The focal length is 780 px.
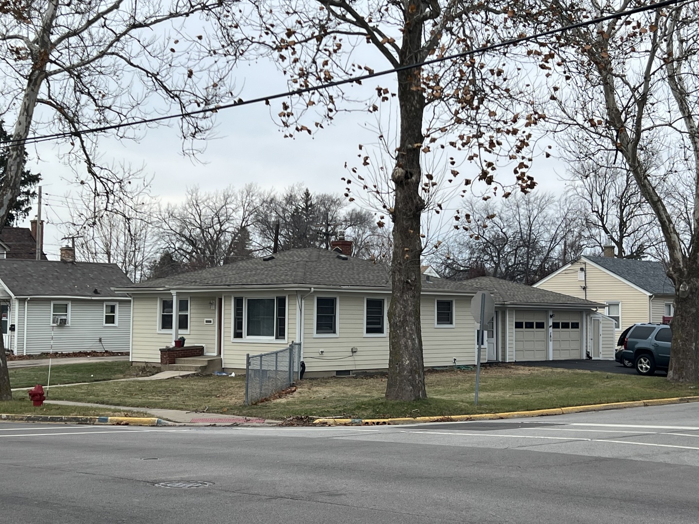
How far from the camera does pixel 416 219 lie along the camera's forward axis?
17766 mm

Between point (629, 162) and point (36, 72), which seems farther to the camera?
point (629, 162)

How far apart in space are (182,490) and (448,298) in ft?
81.0

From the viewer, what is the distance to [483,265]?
67938 millimetres

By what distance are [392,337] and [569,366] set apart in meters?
18.5

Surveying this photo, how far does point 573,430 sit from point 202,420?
7917 mm

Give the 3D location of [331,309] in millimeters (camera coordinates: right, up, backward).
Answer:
(-661, -1718, -28344)

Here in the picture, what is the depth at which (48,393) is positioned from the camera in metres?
22.4

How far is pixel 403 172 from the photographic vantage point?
1750 cm

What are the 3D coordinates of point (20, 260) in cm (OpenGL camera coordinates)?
(-1848, 10, -4381)

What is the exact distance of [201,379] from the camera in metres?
27.1

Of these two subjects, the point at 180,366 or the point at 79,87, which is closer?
the point at 79,87

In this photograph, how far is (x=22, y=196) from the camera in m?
57.4

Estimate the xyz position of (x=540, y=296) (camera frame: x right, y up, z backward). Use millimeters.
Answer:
(9263, -1683, -37875)

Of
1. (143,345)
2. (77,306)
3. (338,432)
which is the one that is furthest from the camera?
(77,306)

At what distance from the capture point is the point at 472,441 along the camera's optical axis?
12.8m

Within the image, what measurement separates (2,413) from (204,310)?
1271 centimetres

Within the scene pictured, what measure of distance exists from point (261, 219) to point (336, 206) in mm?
8562

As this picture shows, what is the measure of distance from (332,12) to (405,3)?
5.73 ft

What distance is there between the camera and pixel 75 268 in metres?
45.1

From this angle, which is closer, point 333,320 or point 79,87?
point 79,87

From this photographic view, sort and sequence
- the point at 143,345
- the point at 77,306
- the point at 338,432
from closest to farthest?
the point at 338,432 < the point at 143,345 < the point at 77,306

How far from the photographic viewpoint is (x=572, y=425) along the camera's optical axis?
1561cm
